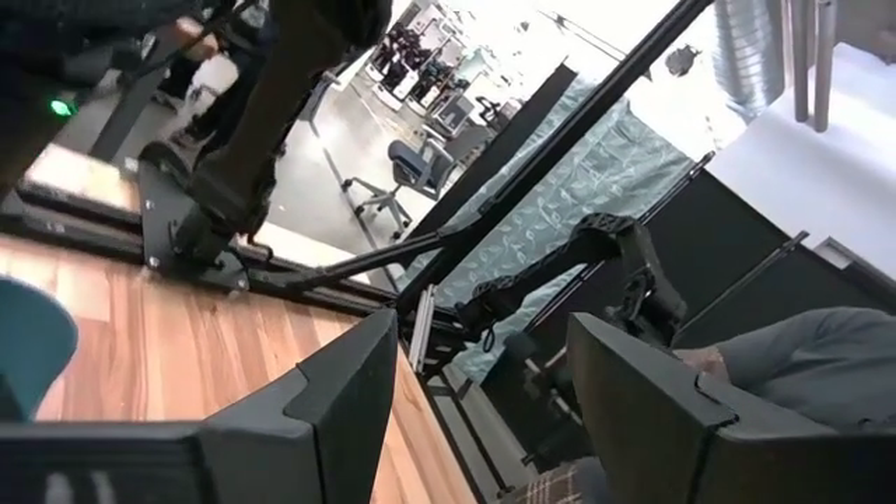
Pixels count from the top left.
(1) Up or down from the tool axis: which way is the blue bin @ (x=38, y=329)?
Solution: down
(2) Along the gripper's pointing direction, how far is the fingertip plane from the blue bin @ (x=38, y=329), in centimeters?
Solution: 15.1
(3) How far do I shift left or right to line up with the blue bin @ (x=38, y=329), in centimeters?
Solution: 27.0 to the left
